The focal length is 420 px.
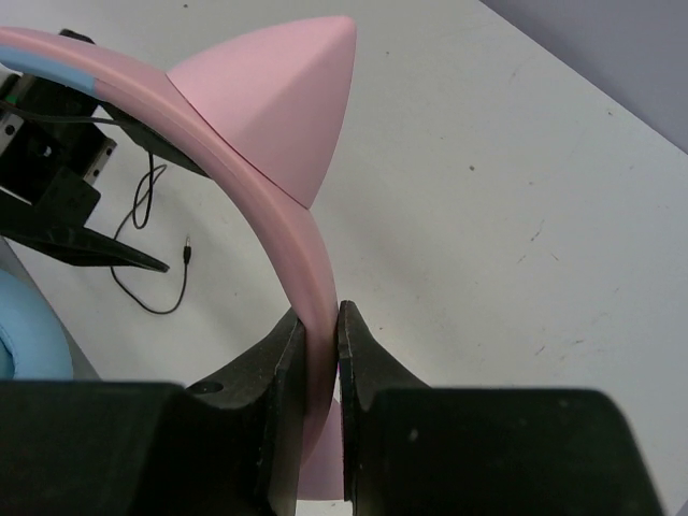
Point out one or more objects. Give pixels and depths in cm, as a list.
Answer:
- pink headband [306,247]: 11.2 cm

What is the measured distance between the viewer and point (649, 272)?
1.566 ft

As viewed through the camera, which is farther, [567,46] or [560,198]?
[567,46]

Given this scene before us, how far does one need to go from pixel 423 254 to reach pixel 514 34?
0.363 m

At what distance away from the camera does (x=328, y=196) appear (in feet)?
1.682

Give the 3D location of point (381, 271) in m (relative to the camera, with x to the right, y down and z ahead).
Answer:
(0.042, 0.008, 0.481)

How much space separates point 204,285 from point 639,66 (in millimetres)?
587

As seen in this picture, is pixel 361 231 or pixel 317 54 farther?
pixel 361 231

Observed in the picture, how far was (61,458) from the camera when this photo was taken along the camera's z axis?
0.031 metres

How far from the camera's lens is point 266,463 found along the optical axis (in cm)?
6.3

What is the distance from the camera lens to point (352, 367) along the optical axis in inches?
3.46

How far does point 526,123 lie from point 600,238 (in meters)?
0.174

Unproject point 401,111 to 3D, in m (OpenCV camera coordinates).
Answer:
(0.075, -0.201, 0.552)

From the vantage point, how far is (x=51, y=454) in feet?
0.102

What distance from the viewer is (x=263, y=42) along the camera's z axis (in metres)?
0.113

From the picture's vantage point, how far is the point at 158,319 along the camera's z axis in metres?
0.466

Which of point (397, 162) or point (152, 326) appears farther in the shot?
point (397, 162)

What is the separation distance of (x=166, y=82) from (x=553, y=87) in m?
0.594
